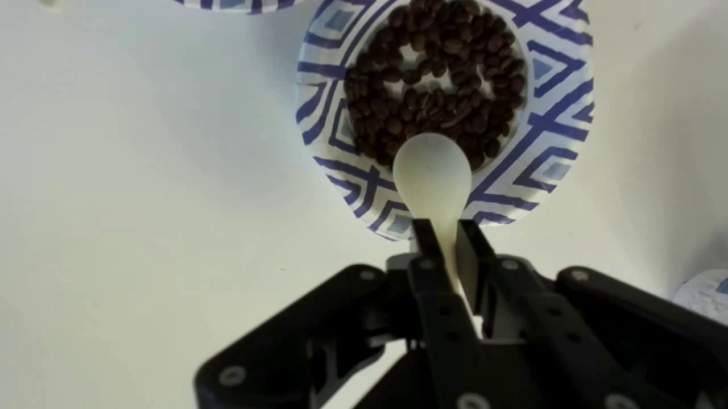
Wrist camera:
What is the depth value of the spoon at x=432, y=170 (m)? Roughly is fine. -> 0.18 m
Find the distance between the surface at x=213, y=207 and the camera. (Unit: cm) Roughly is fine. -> 24 cm
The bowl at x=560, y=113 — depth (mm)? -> 209 mm
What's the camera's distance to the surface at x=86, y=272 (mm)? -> 240 mm
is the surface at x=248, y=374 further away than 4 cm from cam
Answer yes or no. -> yes
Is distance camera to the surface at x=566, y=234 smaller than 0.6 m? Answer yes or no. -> yes
